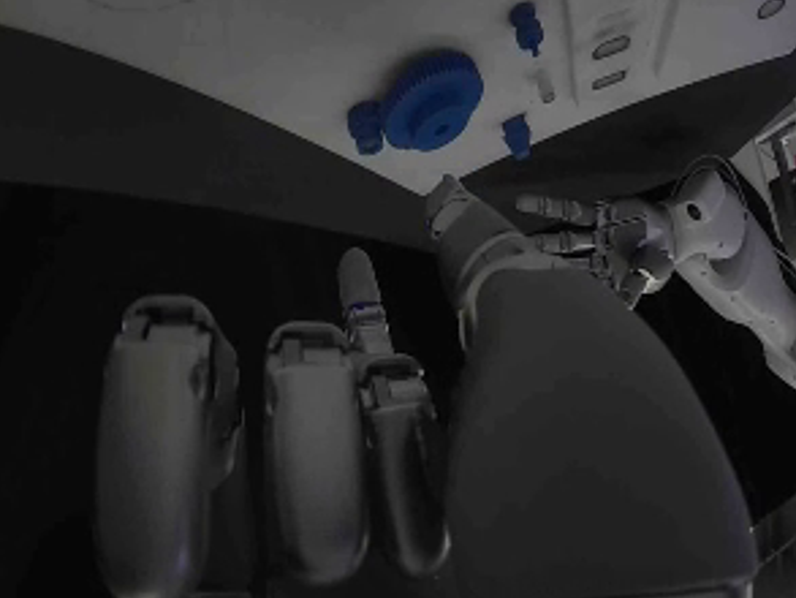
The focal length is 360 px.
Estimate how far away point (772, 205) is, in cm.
100.5
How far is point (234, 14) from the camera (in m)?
0.108
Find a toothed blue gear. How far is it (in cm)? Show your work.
Location: (433, 101)
Edge pixels: (390, 143), (471, 62)
Apparent size = √((471 − 390)² + (143 − 62)²) = 115 px
True size ≈ 6.0 cm
Distance from the camera = focal length × true size ÷ apparent size = 360 × 6.0 ÷ 115 = 18.8 cm
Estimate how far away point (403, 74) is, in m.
0.177
